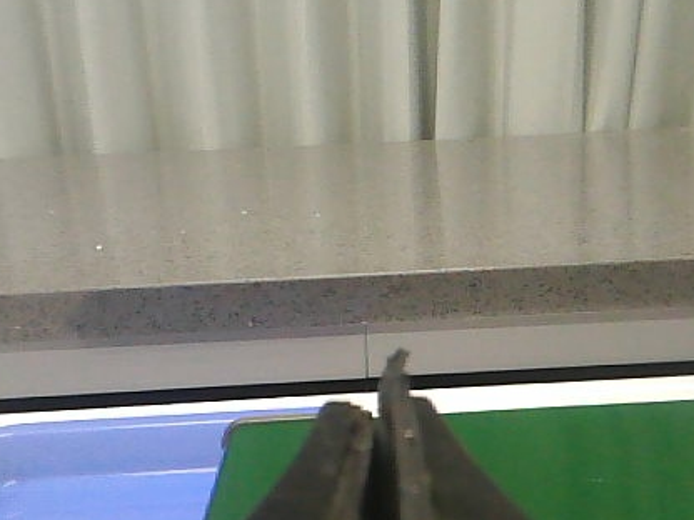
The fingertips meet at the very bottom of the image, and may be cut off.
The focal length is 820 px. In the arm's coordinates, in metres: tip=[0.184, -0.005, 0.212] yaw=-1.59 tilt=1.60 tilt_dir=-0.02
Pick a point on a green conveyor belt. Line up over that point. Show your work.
Green conveyor belt: pixel (674, 484)
Where the gripper would land: below the picture
Gap right in the picture: about 0.139 m
Gap up in the picture: about 0.223 m
Picture right, in the arm's axes = (cos(yaw), sin(yaw)) = (cos(-1.59), sin(-1.59)) = (-0.019, -1.000)
Picture up, in the arm's axes = (-sin(yaw), cos(yaw)) = (1.000, -0.019)
Move = gap right * picture right + gap up * picture up = 0.139 * (-0.019, -1.000) + 0.223 * (1.000, -0.019) = (0.220, -0.143) m
New position = tip + move = (0.184, -0.005) + (0.220, -0.143) = (0.404, -0.148) m
Distance to move = sqrt(0.220^2 + (-0.143)^2) = 0.262 m
Already lined up (within 0.02 m)? 0.262 >= 0.02, so no
